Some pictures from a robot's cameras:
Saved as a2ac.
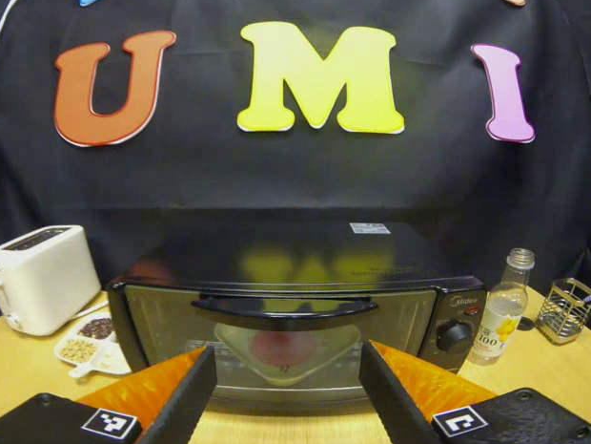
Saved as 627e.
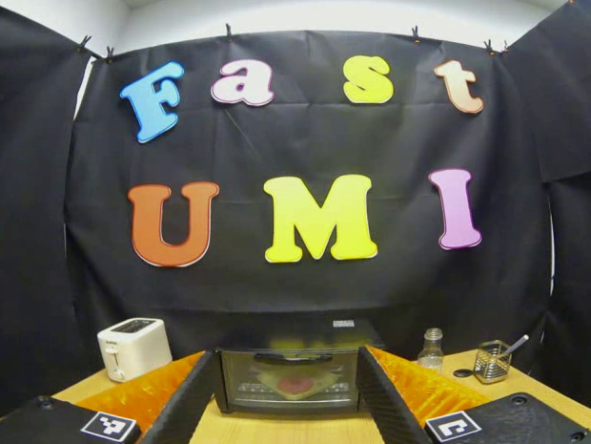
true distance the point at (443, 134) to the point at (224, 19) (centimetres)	117
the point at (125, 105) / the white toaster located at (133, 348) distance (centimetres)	102
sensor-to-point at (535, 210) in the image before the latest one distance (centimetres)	69
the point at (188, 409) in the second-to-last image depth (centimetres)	9
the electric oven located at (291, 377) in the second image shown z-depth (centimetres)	54
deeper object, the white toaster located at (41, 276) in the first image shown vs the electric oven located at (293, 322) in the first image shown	white toaster
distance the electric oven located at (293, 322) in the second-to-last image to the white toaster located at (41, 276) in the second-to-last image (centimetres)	44
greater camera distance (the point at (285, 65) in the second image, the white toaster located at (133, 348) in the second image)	point at (285, 65) in the second image
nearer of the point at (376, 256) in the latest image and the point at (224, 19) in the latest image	point at (376, 256) in the latest image
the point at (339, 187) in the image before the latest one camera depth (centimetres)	65
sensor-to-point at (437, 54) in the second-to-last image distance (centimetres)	60
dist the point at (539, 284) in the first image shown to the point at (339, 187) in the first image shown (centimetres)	79
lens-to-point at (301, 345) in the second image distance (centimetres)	56
